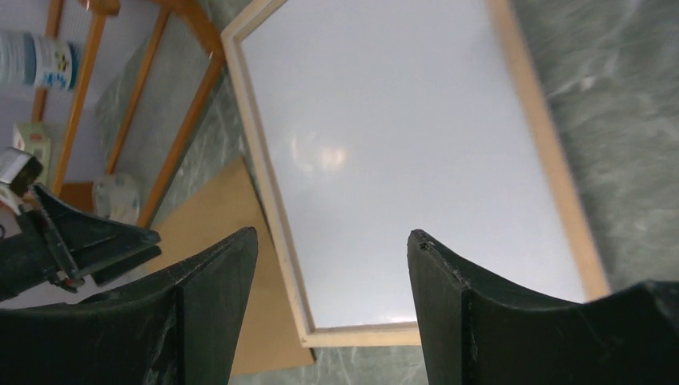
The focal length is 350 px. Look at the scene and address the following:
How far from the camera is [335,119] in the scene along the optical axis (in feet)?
1.314

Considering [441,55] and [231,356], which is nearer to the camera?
[231,356]

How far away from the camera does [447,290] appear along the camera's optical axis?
0.299 ft

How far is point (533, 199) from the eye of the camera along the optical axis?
0.939 ft

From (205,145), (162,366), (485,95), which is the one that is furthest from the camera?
(205,145)

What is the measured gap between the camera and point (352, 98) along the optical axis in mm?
385

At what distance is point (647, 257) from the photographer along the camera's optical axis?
0.247 meters

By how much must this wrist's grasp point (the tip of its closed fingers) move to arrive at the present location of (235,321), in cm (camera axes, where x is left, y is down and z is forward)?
(3.3, 2.7, -2.9)

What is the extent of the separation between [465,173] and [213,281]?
0.267 meters

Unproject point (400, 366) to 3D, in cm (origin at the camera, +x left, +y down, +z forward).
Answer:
(-6.0, 19.1, 37.8)

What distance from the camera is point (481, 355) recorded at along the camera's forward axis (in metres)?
0.069

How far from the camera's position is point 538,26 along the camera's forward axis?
27.3cm

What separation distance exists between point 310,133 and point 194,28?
0.241 metres

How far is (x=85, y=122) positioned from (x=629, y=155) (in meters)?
0.964

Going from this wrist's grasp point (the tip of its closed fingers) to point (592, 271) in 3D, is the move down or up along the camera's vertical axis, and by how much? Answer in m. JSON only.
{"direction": "down", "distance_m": 0.042}

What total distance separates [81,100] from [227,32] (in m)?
0.215

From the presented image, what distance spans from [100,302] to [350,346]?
1.284 feet

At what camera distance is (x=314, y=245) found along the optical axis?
43.7cm

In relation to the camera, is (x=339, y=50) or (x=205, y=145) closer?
(x=339, y=50)

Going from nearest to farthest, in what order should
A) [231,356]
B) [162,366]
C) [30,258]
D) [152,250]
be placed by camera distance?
[162,366] < [231,356] < [30,258] < [152,250]

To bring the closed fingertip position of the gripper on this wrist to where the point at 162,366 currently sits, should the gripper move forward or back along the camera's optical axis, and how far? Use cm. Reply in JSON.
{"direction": "back", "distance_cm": 7.7}

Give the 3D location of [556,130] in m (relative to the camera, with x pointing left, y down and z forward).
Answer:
(-0.167, -0.048, 0.273)

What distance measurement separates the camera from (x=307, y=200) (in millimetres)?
439

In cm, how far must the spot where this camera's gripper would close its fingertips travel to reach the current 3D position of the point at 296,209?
30.6

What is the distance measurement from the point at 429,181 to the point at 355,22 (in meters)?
0.190

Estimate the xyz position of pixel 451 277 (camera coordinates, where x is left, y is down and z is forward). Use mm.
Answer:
(-27, 22, 89)
